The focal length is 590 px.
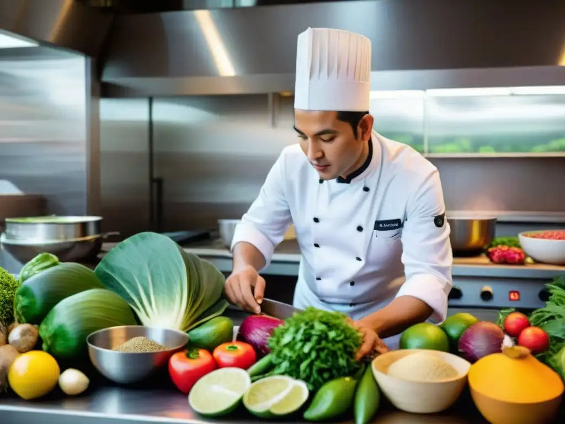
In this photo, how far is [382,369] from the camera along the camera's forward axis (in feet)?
3.92

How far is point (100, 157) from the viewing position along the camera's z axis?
3.78 m

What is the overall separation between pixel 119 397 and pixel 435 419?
0.64 metres

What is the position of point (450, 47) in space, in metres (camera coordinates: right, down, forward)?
(0.95, -0.93, 3.35)

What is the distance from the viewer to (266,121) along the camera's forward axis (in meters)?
4.20

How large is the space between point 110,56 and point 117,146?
0.59 m

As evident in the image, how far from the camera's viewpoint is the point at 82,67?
11.9 ft

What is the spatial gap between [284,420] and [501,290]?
2.26m

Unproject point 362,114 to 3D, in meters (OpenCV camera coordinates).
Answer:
(0.24, -0.29, 1.76)

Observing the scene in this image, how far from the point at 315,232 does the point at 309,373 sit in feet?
3.57

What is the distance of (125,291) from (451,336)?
0.84m

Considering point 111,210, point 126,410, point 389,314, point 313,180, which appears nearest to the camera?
point 126,410

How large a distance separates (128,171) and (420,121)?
2097 millimetres

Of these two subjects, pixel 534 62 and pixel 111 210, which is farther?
pixel 111 210

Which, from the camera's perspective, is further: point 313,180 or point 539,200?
point 539,200

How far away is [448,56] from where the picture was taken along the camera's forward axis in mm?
3354

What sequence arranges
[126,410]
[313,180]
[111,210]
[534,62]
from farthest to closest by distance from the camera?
1. [111,210]
2. [534,62]
3. [313,180]
4. [126,410]

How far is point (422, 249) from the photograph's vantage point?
1.87 m

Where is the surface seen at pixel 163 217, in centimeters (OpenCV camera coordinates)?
(-87, 4, 437)

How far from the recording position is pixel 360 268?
2.16 meters

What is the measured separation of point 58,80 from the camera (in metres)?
3.66

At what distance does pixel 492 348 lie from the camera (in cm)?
129
